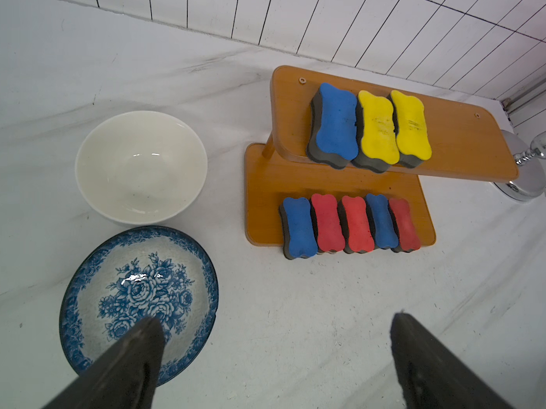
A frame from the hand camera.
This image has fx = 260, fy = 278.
(1) Give the along-axis distance from the fingertip plane to the blue end eraser @ column 381, row 223.
Solution: 22.1 cm
(2) what's the side-to-side gap from the fingers to the blue end eraser @ column 381, row 223
Solution: right 14.9 cm
(3) What side-to-side motion aligns the claw with the blue-patterned dish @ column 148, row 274?
Solution: left 12.0 cm
(4) The gripper tips — how far from the white bowl @ column 140, row 162?
Solution: 26.9 cm
